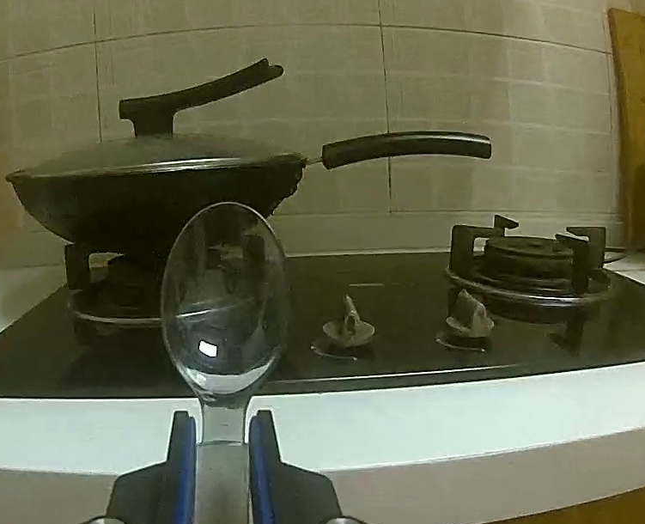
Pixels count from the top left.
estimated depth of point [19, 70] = 71 cm
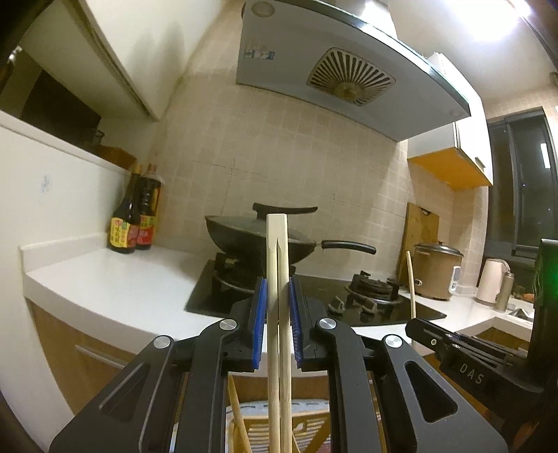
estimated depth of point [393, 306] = 56 cm
